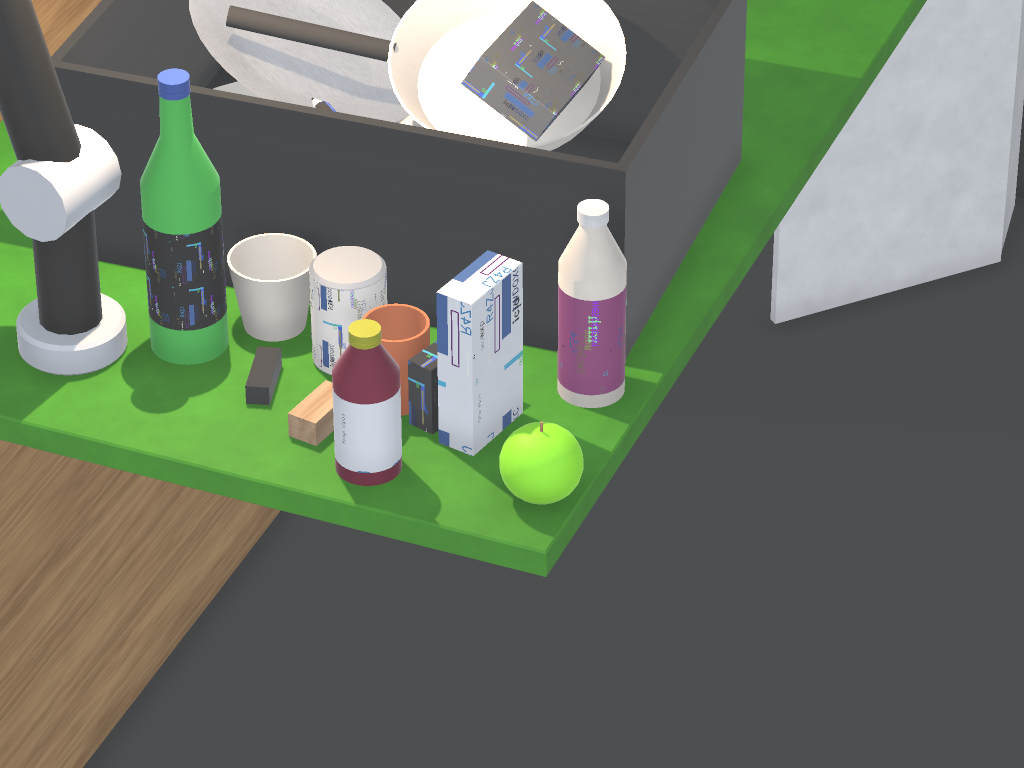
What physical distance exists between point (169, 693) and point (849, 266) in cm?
125.7

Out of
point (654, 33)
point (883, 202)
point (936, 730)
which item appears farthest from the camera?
point (883, 202)

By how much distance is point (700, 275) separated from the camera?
3858 mm

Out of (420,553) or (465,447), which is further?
(420,553)

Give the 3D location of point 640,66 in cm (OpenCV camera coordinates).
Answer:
(13.4, -33.1, 400.3)

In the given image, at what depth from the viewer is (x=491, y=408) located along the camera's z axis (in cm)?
360.5

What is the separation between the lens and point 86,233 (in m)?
3.66

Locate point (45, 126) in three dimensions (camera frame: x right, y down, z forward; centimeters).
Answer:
(-43.6, -24.1, 359.4)

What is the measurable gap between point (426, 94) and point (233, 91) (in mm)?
229

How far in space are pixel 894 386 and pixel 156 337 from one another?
183.9cm

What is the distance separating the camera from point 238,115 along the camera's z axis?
3.72m

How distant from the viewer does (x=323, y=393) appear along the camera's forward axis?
3646mm

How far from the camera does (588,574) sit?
16.403ft

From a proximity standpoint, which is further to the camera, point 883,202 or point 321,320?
point 883,202

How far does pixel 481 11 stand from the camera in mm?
3942

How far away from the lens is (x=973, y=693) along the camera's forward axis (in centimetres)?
480.0

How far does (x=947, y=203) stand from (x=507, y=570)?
3.079 ft
